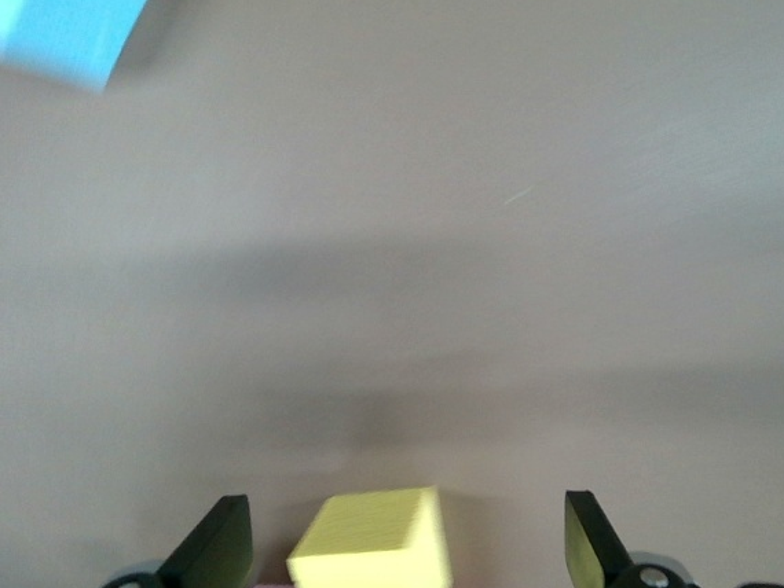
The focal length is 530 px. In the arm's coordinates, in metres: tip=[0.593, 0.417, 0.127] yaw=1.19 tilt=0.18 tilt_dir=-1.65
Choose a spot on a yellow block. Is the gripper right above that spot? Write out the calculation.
Yellow block: pixel (367, 568)
Going straight down, the gripper lands at: (460, 380)
Offset right in the image ≈ -0.035 m
Offset up in the image ≈ -0.072 m
Image right, in the arm's axes = (cos(yaw), sin(yaw)) = (cos(1.19), sin(1.19)) = (0.372, 0.928)
Image up, in the arm's axes = (-sin(yaw), cos(yaw)) = (-0.928, 0.372)
Move = offset right × image right + offset up × image up = -0.035 × (0.372, 0.928) + (-0.072) × (-0.928, 0.372) = (0.054, -0.059) m
New position = tip + move = (0.593, 0.417) + (0.054, -0.059) = (0.647, 0.358) m
Length of the move = √(0.054² + (-0.059)²) = 0.080 m
Lined up (within 0.02 m)? 0.080 ≥ 0.02, so no
